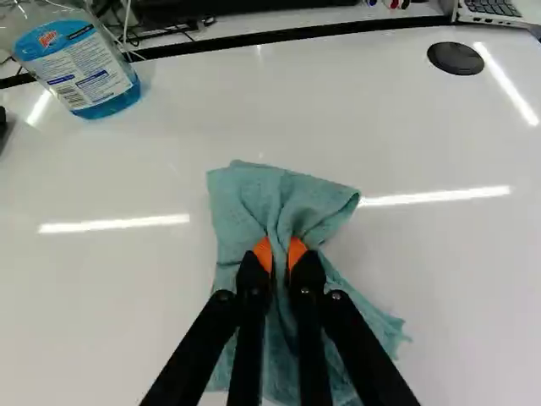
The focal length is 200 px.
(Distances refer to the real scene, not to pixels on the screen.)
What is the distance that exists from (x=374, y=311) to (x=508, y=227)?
0.178m

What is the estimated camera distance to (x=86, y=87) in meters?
0.267

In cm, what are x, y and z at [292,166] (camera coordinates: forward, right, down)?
(25.1, 1.7, -5.6)

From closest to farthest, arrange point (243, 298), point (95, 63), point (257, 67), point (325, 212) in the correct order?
point (243, 298), point (325, 212), point (95, 63), point (257, 67)

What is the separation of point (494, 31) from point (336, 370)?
0.604 meters

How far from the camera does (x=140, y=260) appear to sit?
0.209 metres

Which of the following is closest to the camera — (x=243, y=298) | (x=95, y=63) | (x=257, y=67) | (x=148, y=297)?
(x=243, y=298)

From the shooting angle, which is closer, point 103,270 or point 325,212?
point 325,212

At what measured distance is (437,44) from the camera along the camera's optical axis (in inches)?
13.07

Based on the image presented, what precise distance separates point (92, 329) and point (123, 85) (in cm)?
31.9

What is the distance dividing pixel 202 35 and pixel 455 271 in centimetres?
52.9

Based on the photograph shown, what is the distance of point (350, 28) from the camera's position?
36.8 cm

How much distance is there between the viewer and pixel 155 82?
0.334m

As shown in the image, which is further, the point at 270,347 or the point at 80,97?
the point at 80,97

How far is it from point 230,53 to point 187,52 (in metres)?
0.096

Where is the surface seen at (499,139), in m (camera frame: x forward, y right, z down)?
(0.251, 0.284, -0.092)

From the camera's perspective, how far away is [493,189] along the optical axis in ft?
0.737

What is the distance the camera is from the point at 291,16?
38.2cm

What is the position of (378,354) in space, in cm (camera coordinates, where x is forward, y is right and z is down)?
(9.1, 4.6, 6.6)

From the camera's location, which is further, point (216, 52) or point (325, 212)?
point (216, 52)

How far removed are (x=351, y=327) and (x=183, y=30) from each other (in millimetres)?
531

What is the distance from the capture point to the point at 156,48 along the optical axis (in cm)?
37.0

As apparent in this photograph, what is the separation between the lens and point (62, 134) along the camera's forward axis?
297 millimetres
